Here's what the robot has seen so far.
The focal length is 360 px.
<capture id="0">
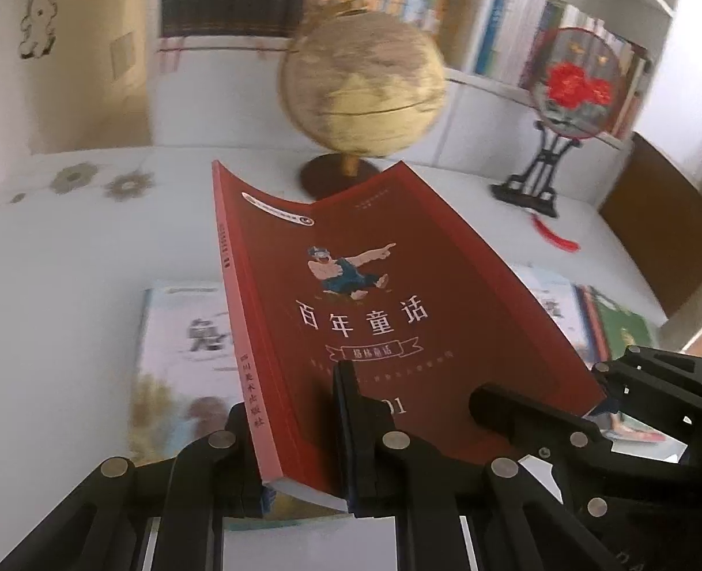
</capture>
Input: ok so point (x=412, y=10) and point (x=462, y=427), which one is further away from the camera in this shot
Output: point (x=412, y=10)
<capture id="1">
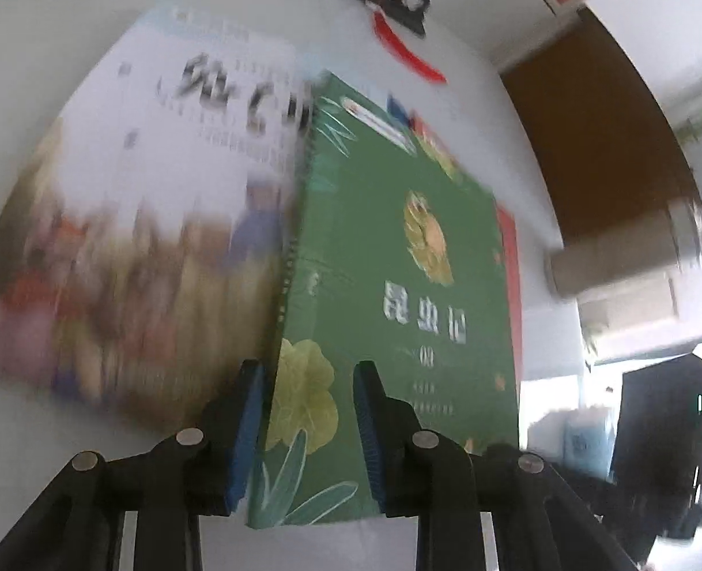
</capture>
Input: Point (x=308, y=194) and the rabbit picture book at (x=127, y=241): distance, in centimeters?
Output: 7.9
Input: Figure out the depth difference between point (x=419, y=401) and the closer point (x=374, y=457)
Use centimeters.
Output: 7.9
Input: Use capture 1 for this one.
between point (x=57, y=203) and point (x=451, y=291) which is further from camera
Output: point (x=451, y=291)
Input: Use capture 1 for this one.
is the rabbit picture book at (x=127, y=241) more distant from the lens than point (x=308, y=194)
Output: nope
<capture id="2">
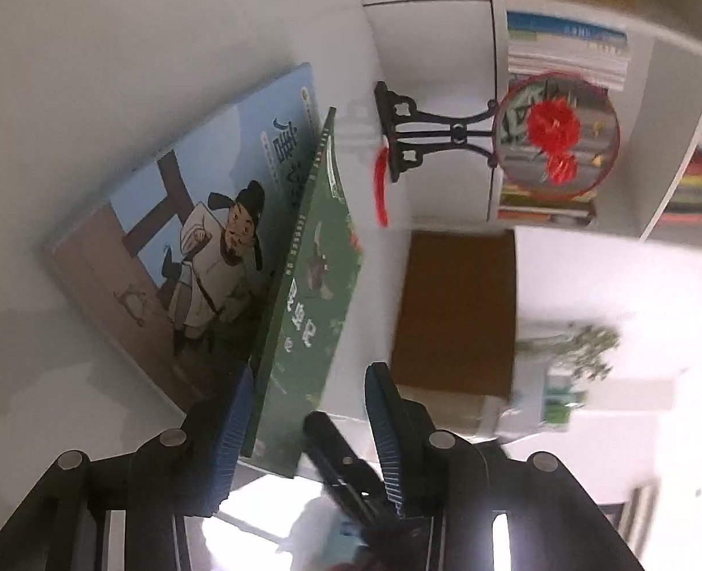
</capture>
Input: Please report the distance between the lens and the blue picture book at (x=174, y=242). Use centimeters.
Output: 12.4
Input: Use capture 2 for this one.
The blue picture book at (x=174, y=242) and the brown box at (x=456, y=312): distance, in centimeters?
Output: 62.2
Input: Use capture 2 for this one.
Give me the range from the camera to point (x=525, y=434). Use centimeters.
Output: 115.0
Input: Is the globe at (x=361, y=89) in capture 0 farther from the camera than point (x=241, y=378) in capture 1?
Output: yep
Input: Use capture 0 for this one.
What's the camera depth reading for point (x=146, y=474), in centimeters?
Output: 6.4
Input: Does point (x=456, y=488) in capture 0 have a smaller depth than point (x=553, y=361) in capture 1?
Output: yep
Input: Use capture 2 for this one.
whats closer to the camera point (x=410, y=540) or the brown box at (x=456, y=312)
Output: point (x=410, y=540)
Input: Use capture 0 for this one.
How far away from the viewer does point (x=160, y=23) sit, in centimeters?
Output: 35.1
